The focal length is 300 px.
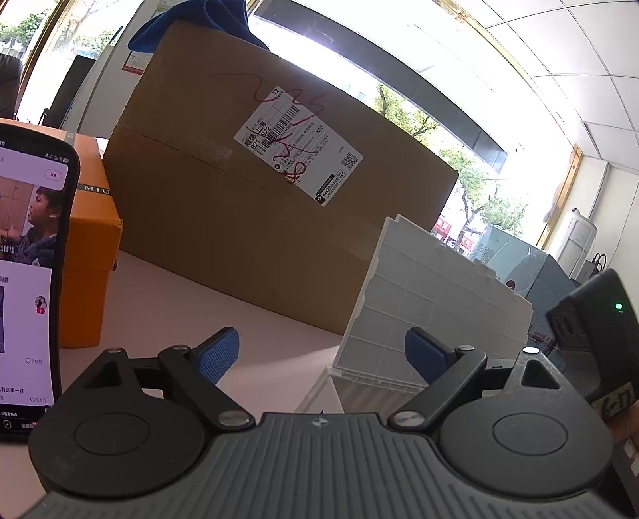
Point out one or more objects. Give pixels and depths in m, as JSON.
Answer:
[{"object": "large cardboard carton", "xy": [239, 208], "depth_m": 0.326}]

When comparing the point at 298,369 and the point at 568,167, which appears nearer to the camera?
the point at 298,369

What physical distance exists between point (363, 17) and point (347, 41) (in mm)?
453

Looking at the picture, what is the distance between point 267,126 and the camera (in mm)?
300

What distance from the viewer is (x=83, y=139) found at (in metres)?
0.271

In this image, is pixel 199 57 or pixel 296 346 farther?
pixel 296 346

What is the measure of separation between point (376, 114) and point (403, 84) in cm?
379.2

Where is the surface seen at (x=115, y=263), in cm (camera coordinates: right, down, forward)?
(-13.5, 0.2, 16.3)

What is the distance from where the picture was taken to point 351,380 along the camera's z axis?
16.3 cm

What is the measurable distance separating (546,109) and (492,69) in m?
0.695

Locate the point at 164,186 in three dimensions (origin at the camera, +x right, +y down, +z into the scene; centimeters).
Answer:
(-17.6, -8.4, 29.7)

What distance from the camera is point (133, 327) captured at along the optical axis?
0.228m

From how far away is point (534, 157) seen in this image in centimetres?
316.0

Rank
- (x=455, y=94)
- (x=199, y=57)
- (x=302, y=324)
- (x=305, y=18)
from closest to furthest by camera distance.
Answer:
1. (x=199, y=57)
2. (x=302, y=324)
3. (x=305, y=18)
4. (x=455, y=94)

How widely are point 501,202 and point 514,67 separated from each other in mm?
2275

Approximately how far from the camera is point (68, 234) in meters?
0.129

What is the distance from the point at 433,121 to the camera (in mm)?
3624

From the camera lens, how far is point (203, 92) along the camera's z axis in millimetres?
270
